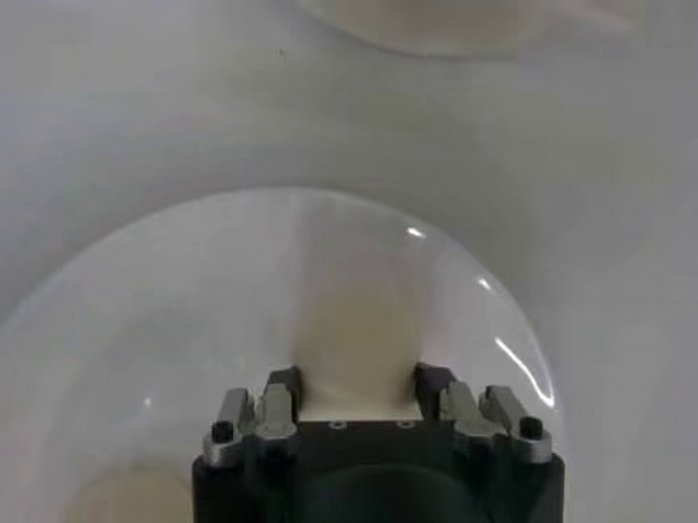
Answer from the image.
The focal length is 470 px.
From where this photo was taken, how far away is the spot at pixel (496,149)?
approximately 11.1 inches
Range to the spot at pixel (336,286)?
approximately 9.4 inches
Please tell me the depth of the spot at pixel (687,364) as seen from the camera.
approximately 12.8 inches
